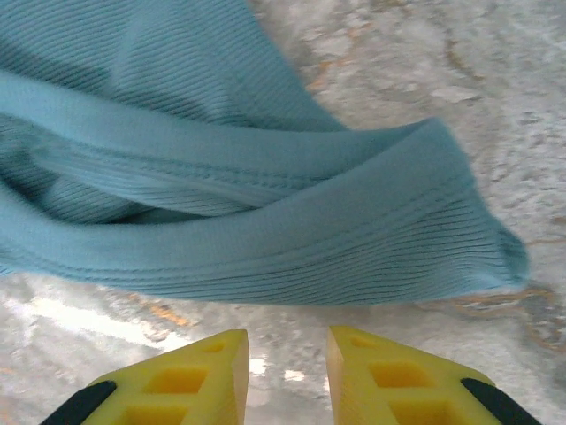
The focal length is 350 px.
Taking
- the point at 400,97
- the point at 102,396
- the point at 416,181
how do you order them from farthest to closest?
the point at 400,97 → the point at 416,181 → the point at 102,396

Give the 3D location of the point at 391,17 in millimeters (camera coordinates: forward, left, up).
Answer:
(111, -35, 64)

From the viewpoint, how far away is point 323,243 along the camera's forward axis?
0.322ft

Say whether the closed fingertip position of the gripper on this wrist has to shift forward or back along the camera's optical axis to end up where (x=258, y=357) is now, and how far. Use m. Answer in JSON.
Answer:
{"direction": "forward", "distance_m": 0.034}

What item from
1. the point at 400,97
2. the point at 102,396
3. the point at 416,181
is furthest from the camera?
the point at 400,97

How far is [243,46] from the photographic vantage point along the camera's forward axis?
10.7cm

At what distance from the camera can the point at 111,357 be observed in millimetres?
130

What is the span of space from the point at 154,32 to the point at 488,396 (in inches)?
4.98

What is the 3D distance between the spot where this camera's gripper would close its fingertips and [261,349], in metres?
0.038

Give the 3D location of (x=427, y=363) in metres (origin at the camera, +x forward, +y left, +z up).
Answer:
(0.069, -0.029, -0.030)

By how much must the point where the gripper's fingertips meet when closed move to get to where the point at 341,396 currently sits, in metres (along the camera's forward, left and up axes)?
(-0.020, -0.011, -0.004)

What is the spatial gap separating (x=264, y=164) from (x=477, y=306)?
0.091m

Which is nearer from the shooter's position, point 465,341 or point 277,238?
point 277,238

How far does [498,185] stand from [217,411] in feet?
0.365

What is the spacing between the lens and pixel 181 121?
0.340 ft

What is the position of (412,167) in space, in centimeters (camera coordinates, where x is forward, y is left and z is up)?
(9.3, -3.4, 1.2)

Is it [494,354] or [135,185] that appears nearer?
[135,185]

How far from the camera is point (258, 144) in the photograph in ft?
0.335

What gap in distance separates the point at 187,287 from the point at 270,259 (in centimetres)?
2.8

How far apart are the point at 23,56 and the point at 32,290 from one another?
8.3 cm

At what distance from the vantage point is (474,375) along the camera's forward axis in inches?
2.53

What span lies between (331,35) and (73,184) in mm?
96

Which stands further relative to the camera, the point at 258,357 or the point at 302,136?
the point at 258,357

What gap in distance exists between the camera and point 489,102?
0.113m

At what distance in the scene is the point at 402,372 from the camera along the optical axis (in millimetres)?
72

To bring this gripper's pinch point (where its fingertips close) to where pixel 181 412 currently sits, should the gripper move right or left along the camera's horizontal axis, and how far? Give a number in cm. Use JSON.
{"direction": "left", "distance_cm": 1.8}

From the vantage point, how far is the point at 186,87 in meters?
0.108
